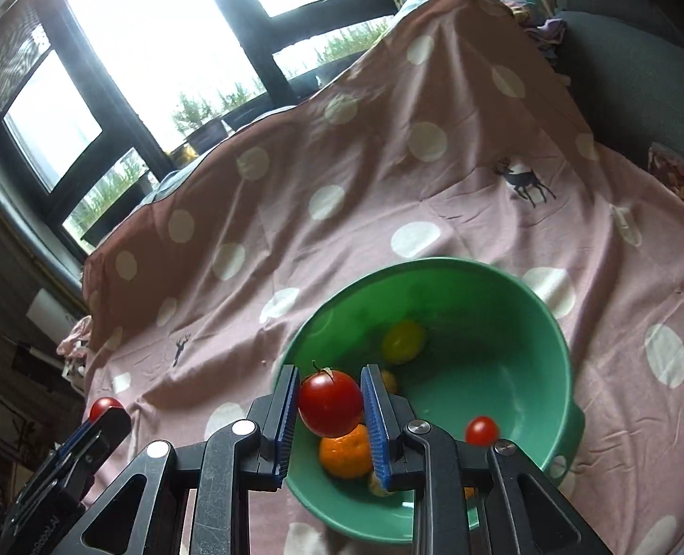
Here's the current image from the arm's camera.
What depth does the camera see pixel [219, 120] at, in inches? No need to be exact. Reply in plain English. Seen from the camera, pixel [219, 120] lies at a depth of 41 in.
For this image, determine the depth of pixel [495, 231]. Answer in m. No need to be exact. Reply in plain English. Pixel [495, 231] lies at roughly 0.32 m from the camera.
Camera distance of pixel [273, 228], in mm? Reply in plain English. In camera coordinates, pixel [273, 228] has a depth of 470 mm.
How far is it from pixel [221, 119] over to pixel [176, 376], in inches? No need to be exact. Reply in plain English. The segment joining pixel [221, 119] and pixel [176, 376] has a length of 44 in.
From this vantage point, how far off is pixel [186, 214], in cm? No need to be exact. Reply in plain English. In camera coordinates, pixel [186, 214] has a depth of 52 cm.
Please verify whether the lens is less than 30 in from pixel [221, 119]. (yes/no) no
